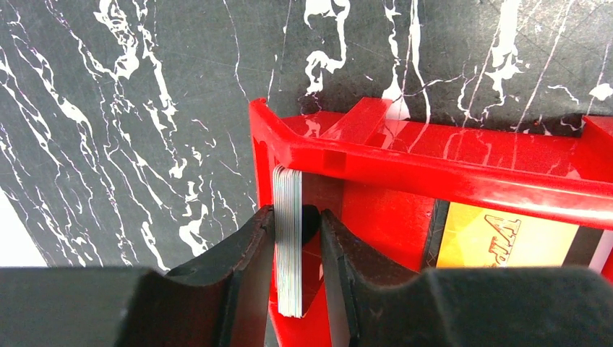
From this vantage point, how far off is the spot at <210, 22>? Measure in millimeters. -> The depth is 171 millimeters.
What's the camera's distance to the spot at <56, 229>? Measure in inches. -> About 13 inches from the camera.
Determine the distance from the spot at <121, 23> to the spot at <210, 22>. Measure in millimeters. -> It's about 67 millimeters.
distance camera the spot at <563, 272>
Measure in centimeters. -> 3 centimeters or so.
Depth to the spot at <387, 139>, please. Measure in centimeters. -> 13 centimeters, roughly.
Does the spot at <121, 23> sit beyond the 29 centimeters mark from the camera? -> no
